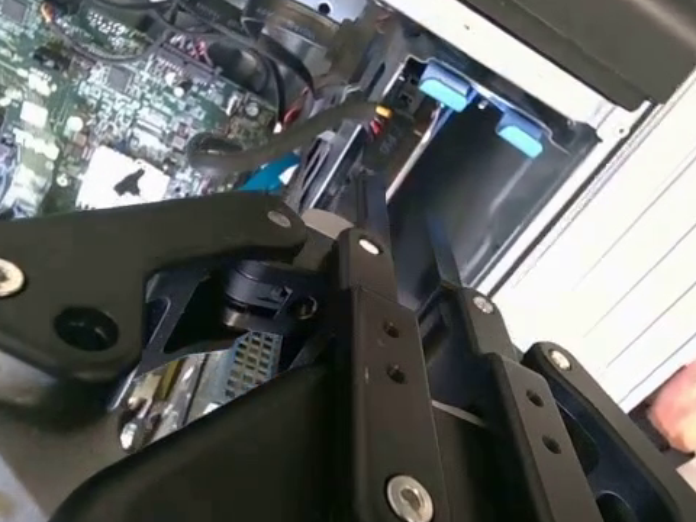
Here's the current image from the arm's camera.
Compute the depth of pixel x=200, y=187 in camera coordinates. I need it in millimeters. Tell me briefly. Answer: From the lens, pixel x=200, y=187 is about 358 mm away.
Compute the depth of pixel x=7, y=413 in camera coordinates. I need it in millimeters. Tell me briefly. Answer: From the lens, pixel x=7, y=413 is about 67 mm away.
Compute the depth of pixel x=9, y=81 in camera coordinates. I need it in millimeters. Tell me briefly. Answer: From the lens, pixel x=9, y=81 is about 327 mm away.
Compute the depth of pixel x=10, y=440 in camera coordinates. I need it in millimeters. Tell me briefly. Answer: From the lens, pixel x=10, y=440 is about 65 mm away.
Compute the depth of pixel x=634, y=208 in camera coordinates. I need it in millimeters. Tell me briefly. Answer: From the lens, pixel x=634, y=208 is about 376 mm away.
Compute the depth of pixel x=60, y=434 in camera coordinates. I need it in millimeters. Tell me briefly. Answer: From the lens, pixel x=60, y=434 is about 68 mm away.
